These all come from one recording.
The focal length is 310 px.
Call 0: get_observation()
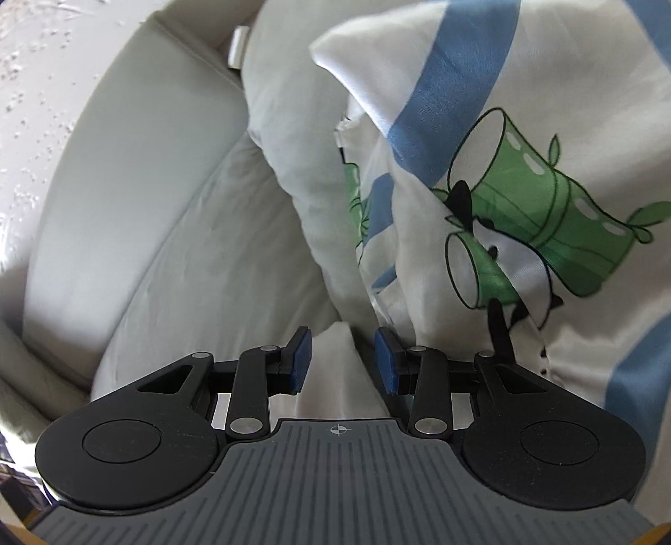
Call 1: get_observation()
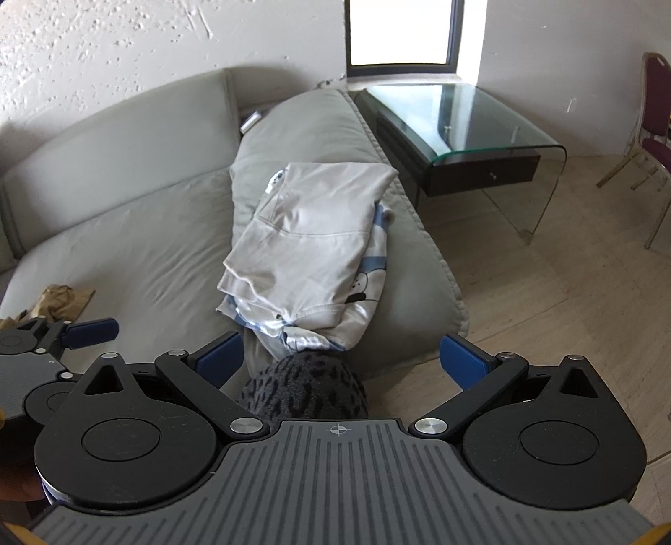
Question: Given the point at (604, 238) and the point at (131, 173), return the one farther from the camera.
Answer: The point at (604, 238).

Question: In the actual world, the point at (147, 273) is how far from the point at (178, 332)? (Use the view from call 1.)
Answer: Approximately 18.0 cm.

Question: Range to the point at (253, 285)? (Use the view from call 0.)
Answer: Approximately 23.9 cm.

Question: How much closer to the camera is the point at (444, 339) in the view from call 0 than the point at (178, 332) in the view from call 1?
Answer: 36.2 cm.

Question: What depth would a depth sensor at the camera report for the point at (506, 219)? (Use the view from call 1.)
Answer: Approximately 119.7 cm.

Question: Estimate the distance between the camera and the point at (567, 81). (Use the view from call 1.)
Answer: Approximately 100.9 cm.

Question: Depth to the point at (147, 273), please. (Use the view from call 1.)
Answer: Approximately 54.6 cm.

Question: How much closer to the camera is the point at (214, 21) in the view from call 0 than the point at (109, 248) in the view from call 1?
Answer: 34.9 cm.

